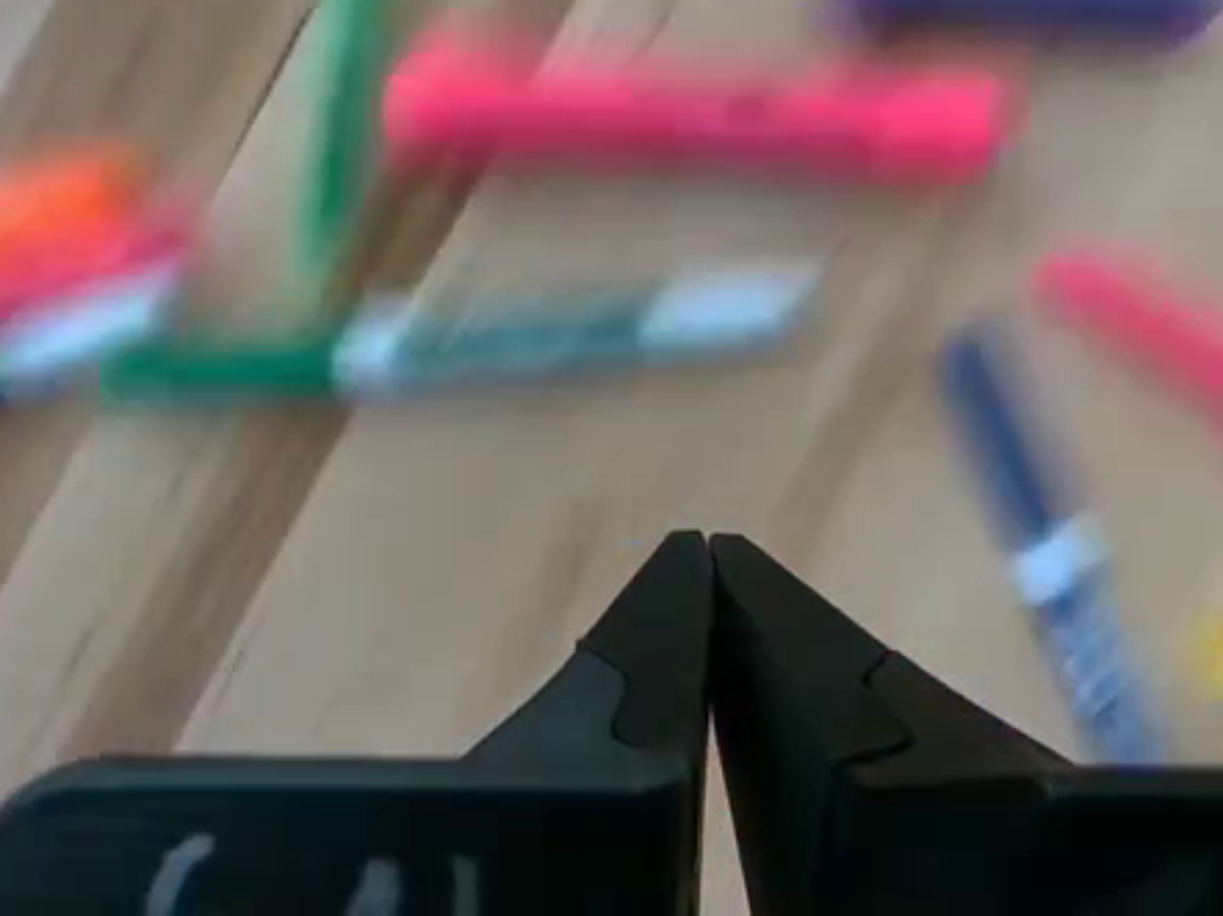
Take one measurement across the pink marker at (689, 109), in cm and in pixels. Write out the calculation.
True size ≈ 12.4 cm
Endpoints: (385, 98), (1005, 122)
Size in pixels = √((1005 − 385)² + (122 − 98)²) = 620 px
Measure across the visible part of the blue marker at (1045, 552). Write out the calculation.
True size ≈ 1.9 cm
Endpoints: (1014, 564), (1095, 534)
Size in pixels = √((1095 − 1014)² + (564 − 534)²) = 86 px
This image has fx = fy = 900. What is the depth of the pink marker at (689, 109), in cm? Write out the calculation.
Depth = focal length × true size / size in pixels = 900 × 12.4 / 620 = 18.0 cm
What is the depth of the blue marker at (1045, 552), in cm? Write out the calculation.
Depth = focal length × true size / size in pixels = 900 × 1.9 / 86 = 19.9 cm
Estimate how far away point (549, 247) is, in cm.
18.1
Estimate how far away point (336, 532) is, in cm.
18.1
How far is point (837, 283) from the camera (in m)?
0.188
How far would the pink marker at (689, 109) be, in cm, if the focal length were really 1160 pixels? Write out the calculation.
Depth = focal length × true size / size in pixels = 1160 × 12.4 / 620 = 23.2 cm
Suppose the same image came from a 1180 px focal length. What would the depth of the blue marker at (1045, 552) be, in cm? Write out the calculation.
Depth = focal length × true size / size in pixels = 1180 × 1.9 / 86 = 26.1 cm
